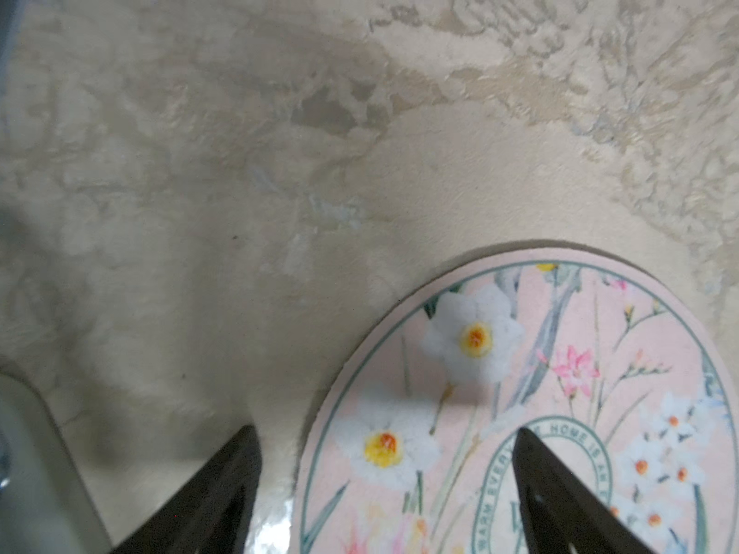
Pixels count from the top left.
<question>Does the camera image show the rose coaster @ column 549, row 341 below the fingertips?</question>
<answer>No.</answer>
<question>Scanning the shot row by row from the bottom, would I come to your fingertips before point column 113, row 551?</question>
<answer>No.</answer>
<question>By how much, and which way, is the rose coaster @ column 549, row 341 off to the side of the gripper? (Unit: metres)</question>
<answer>0.051m right.</answer>
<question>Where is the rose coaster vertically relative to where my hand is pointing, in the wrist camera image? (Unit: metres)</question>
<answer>0.020m up.</answer>
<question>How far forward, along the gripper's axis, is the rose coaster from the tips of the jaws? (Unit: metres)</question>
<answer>About 0.022m.</answer>
